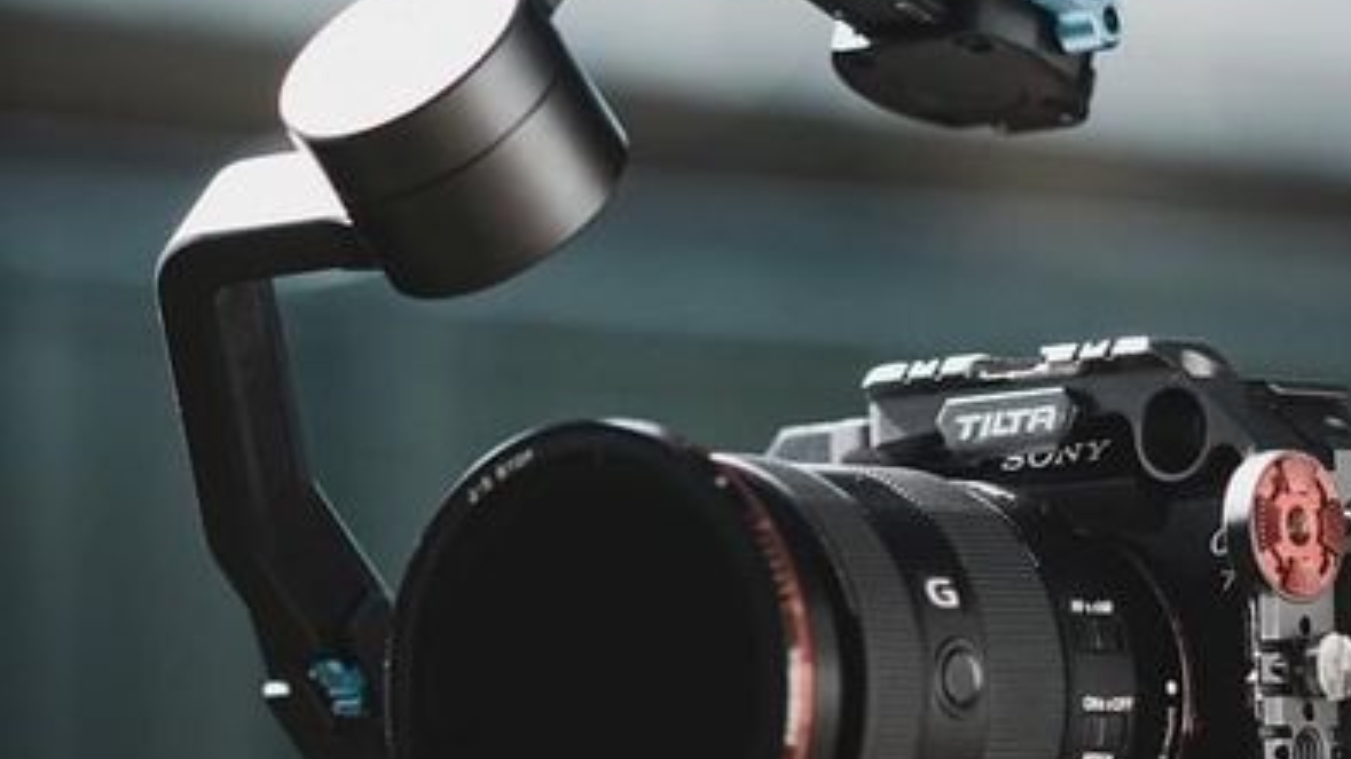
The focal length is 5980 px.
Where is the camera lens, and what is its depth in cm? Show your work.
Position in the image: (764, 698)
Edges: (393, 685), (1184, 705)
Apparent size = √((1184 − 393)² + (705 − 685)²) = 791 px
Actual size ≈ 13.9 cm
Distance from the camera = focal length × actual size / apparent size = 5980 × 13.9 / 791 = 105.1 cm
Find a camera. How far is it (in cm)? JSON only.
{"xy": [936, 750], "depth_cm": 105.0}
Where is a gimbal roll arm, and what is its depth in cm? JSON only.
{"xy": [503, 77], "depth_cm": 101.2}
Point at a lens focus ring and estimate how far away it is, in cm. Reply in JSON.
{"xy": [1005, 692], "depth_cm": 106.9}
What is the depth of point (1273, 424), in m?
1.11
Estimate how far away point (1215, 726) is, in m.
1.10
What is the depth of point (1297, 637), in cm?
108.3
